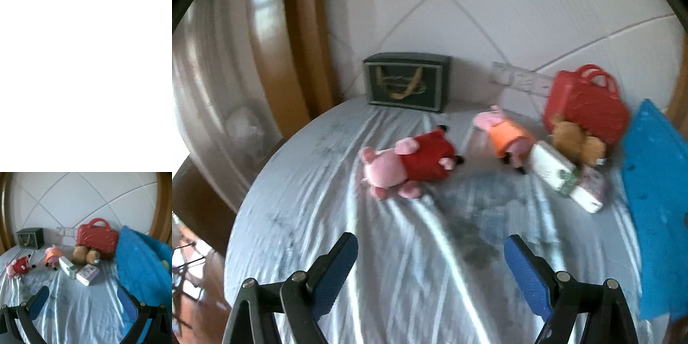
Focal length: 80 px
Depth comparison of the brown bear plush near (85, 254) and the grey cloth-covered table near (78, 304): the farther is the brown bear plush.
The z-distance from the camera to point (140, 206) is 480 millimetres.
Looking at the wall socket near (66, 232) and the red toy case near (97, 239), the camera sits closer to the red toy case.
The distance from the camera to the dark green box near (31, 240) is 616 millimetres.
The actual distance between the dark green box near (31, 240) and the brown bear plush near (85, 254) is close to 517 millimetres.
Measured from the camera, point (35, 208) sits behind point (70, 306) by 218 millimetres.
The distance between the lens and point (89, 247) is 589 millimetres.
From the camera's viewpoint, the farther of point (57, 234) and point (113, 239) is point (57, 234).
